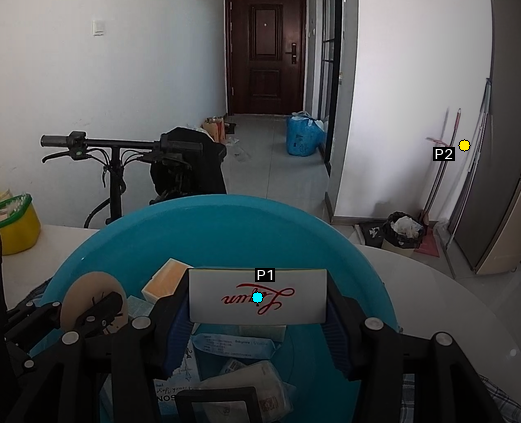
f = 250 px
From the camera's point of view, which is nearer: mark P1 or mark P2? Going with mark P1.
